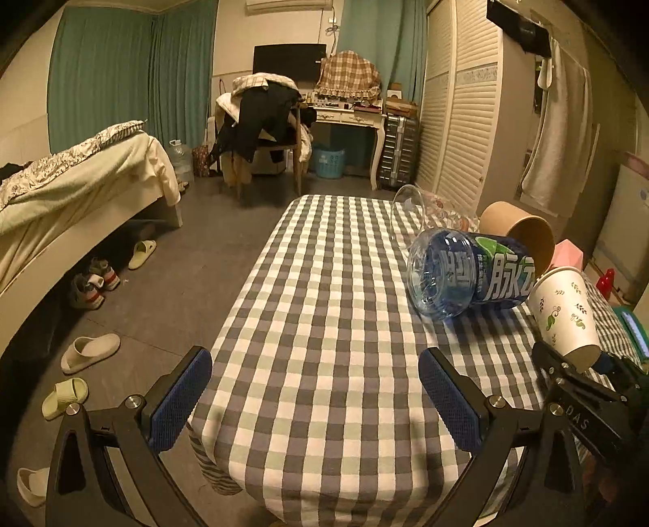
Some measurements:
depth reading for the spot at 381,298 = 19.5 centimeters
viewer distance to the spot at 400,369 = 14.3 centimeters
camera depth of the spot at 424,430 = 11.0 centimeters
